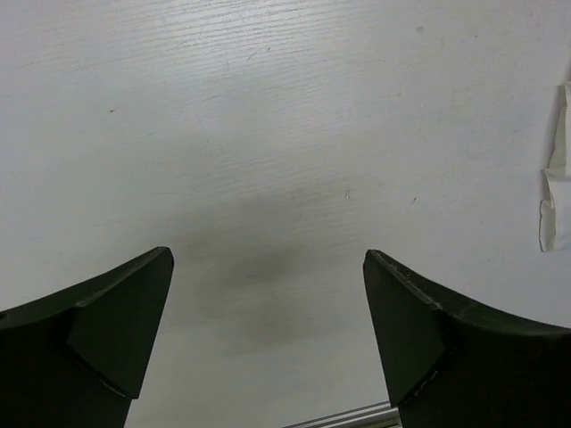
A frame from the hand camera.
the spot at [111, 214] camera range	24.1 centimetres
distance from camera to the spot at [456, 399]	7.3 centimetres
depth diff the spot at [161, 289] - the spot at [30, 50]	-6.9 centimetres
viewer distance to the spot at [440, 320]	7.9 centimetres
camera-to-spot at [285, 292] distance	27.4 centimetres
